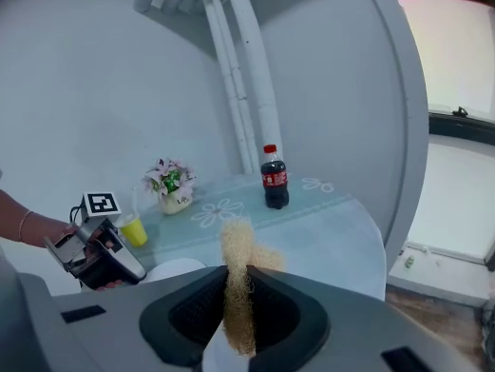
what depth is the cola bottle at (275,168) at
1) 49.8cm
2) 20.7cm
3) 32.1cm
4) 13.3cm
3)
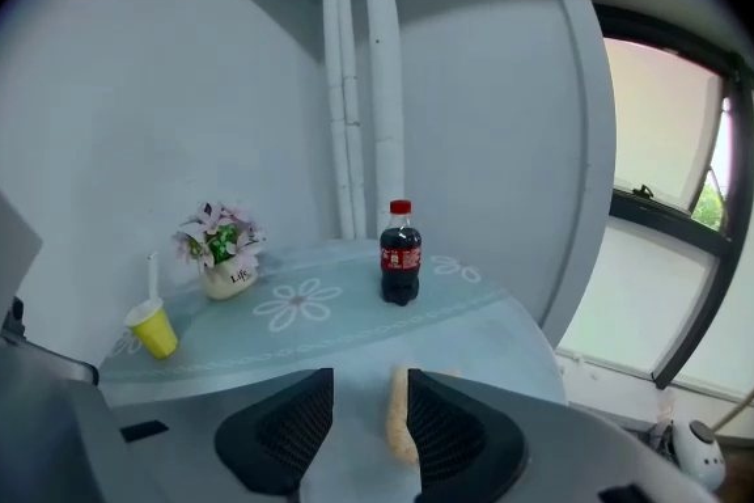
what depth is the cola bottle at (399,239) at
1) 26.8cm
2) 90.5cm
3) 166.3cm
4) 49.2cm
1)
